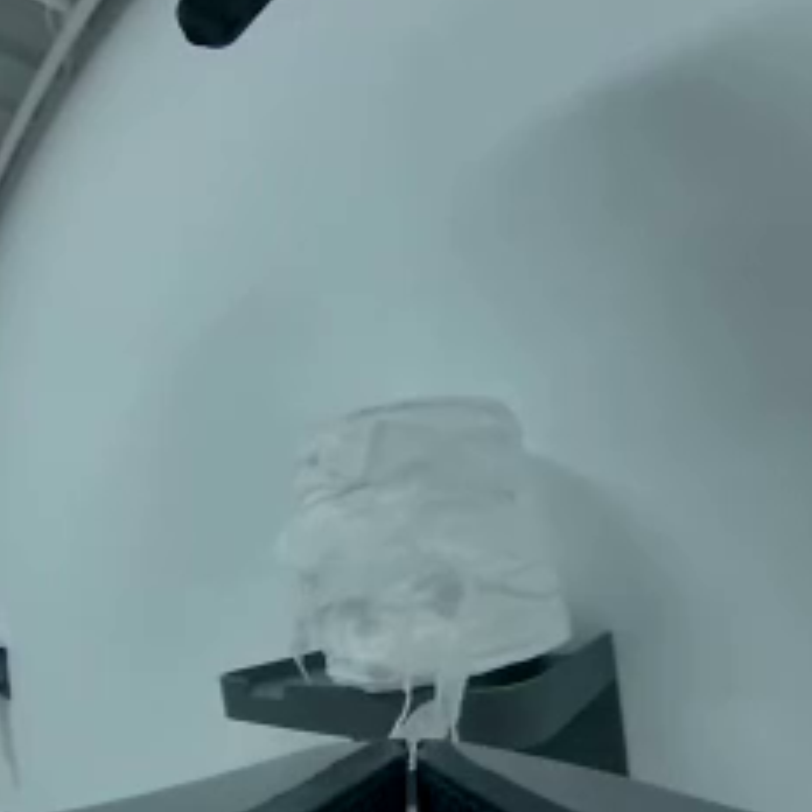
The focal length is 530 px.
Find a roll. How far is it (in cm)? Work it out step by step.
Pixel: (425, 533)
Edge pixels: (393, 403), (442, 693)
Apparent size = sqrt((442 - 393)^2 + (693 - 403)^2) = 294 px
True size ≈ 9.9 cm
Depth = focal length * true size / apparent size = 530 * 9.9 / 294 = 17.8 cm
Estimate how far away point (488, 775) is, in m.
0.092
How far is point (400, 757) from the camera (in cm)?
10.0
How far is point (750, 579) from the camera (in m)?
0.193
